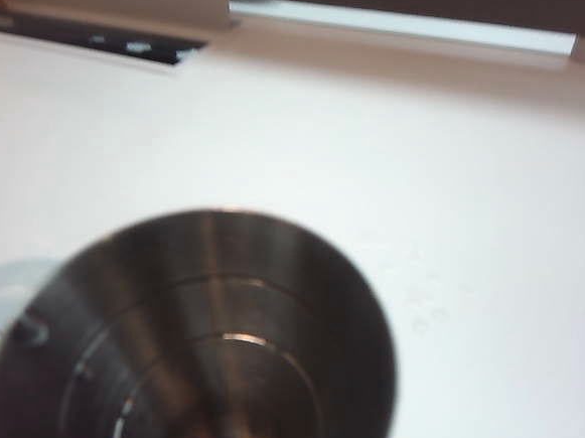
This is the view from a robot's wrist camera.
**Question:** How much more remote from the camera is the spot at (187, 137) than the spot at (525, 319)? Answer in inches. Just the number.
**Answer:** 4.8

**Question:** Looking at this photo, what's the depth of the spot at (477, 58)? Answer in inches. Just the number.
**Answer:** 15.5

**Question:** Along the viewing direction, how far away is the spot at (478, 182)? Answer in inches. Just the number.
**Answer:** 10.5

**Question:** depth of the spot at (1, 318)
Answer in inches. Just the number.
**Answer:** 8.1

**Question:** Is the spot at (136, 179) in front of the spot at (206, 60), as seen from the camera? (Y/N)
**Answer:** Y

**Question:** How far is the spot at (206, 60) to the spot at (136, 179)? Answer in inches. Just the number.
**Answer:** 7.0

